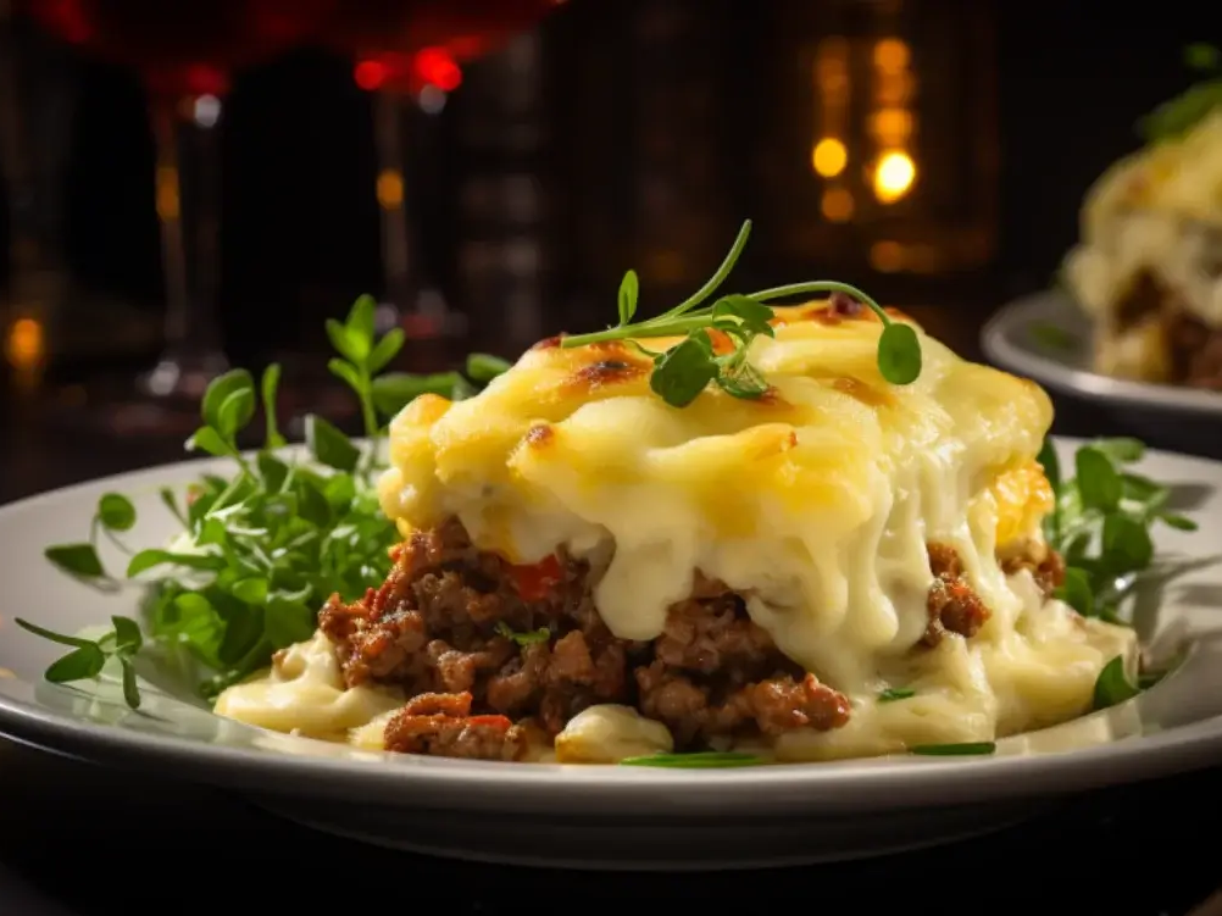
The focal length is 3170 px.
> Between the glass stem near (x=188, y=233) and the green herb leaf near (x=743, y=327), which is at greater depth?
glass stem
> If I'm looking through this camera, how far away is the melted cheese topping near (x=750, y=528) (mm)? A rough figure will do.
466
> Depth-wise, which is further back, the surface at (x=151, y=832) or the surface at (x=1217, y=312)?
surface at (x=1217, y=312)
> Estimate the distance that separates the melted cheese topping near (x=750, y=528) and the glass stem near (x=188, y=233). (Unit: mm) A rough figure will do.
424
